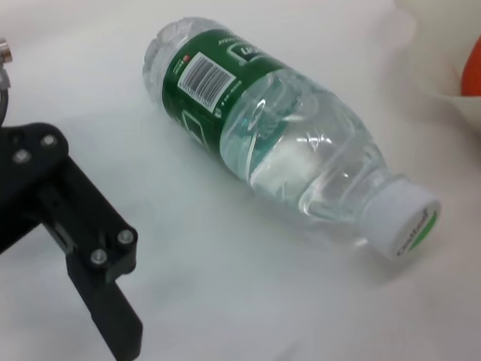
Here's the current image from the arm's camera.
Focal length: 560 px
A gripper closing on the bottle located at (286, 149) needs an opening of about 5.8 cm.
